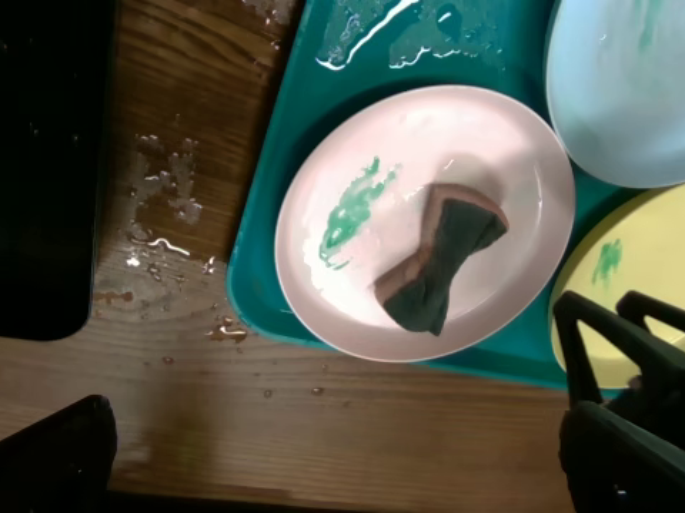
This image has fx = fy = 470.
### If the gripper's shell got scuffed by the sponge, which side, left or right in the camera's view, would the scuff most likely be on?
Right.

### Which side, left or right, should the arm veer to deliberately nudge the sponge?
Right.

